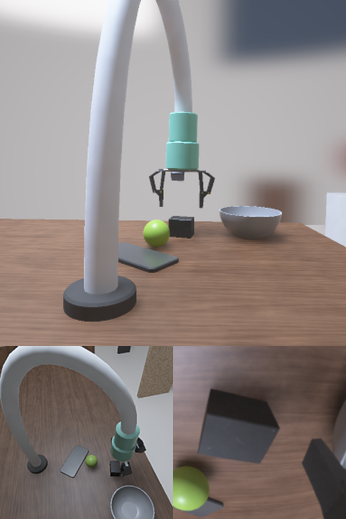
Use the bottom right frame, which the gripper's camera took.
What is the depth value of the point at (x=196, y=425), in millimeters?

Somewhere near 150 mm.

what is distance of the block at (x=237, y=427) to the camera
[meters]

Estimated at 0.108 m.

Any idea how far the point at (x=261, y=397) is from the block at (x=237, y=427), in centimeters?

I get 5.0 cm.

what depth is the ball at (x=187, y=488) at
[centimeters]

Maybe 14.7 cm.

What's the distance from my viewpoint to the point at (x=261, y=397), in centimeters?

The point at (x=261, y=397) sits about 14.5 cm away.

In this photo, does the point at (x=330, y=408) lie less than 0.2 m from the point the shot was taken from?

Yes

